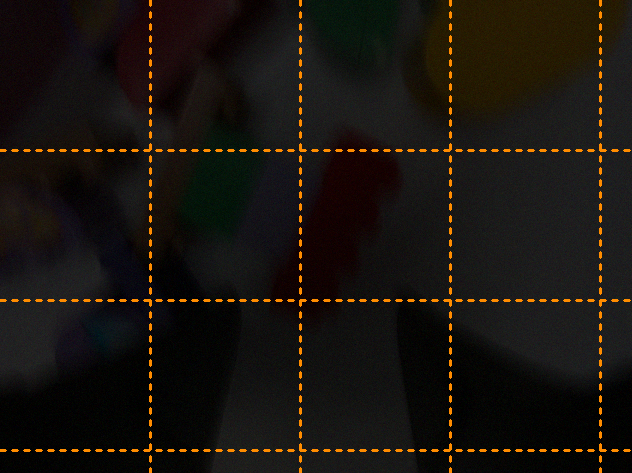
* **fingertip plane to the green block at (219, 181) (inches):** 0.8
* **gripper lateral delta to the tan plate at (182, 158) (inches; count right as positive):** -1.6
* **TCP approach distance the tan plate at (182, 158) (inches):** 0.9
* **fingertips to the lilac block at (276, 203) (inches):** 1.5
